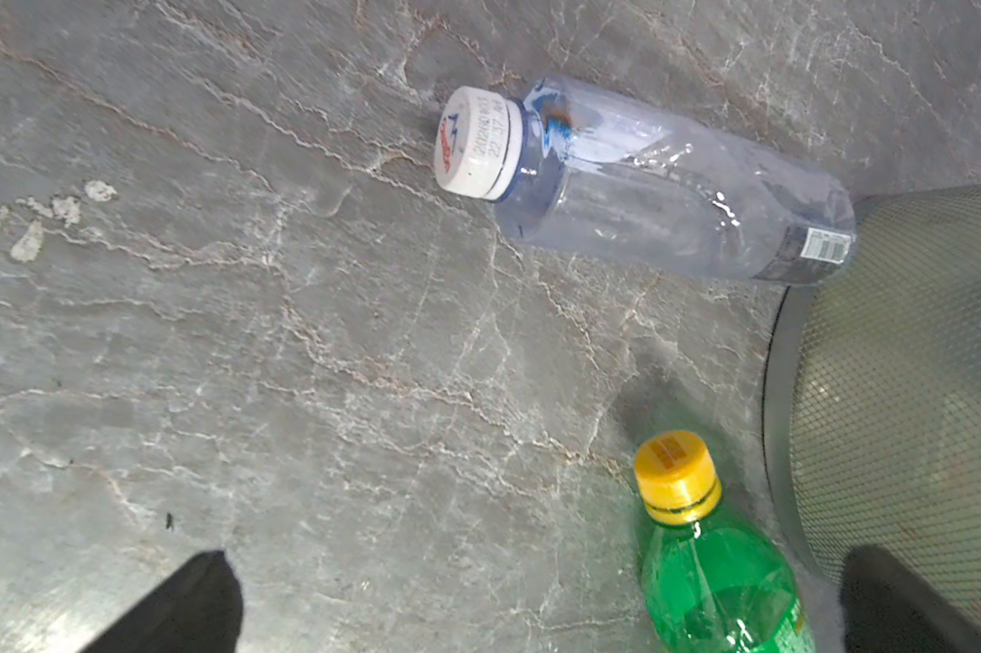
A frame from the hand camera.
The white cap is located 0.121 m from the end effector's fingertips.
